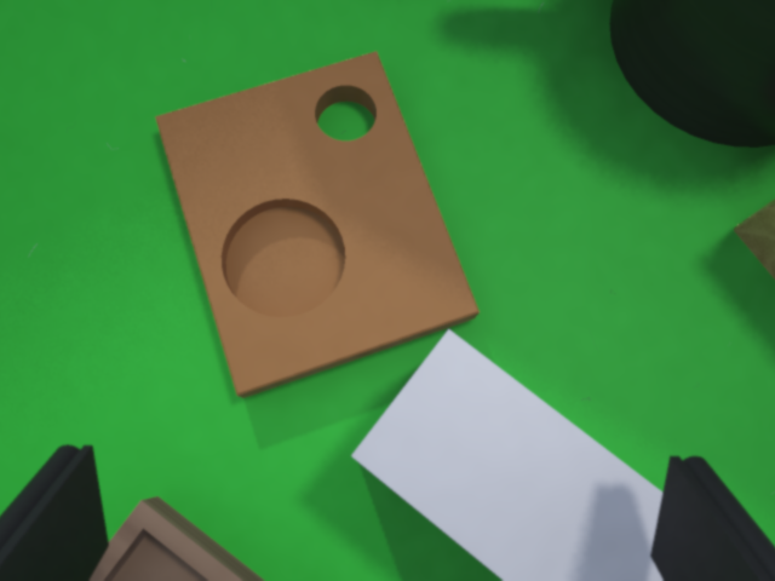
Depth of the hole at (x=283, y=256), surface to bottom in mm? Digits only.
6
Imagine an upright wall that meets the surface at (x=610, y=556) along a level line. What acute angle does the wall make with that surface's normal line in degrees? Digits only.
0
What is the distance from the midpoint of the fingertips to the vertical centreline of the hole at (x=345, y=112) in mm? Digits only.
100
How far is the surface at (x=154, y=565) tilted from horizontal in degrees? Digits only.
0
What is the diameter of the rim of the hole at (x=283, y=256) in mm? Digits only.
33
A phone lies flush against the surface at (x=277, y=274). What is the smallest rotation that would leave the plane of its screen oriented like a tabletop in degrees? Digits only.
0
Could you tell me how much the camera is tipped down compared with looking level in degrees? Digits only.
76
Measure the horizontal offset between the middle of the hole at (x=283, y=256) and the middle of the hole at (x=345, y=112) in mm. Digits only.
45
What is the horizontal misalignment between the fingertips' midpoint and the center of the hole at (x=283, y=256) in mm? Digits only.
63
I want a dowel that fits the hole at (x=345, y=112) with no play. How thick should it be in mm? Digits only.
17
